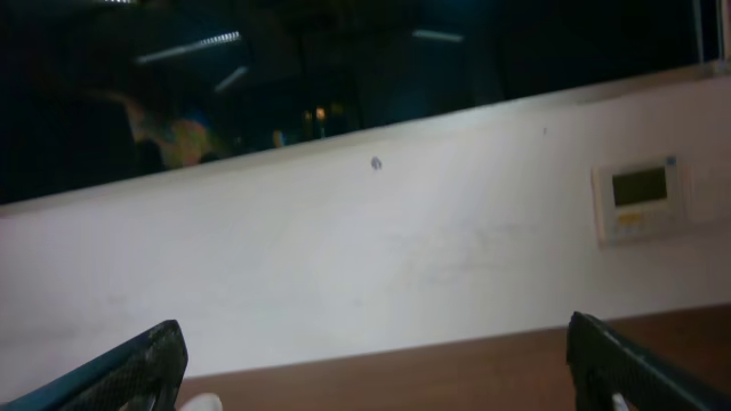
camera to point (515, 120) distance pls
592 mm.
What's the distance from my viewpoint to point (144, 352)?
77 mm.
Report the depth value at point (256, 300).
669 mm.
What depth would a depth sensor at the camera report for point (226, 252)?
662 mm.
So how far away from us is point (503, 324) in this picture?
636 mm.
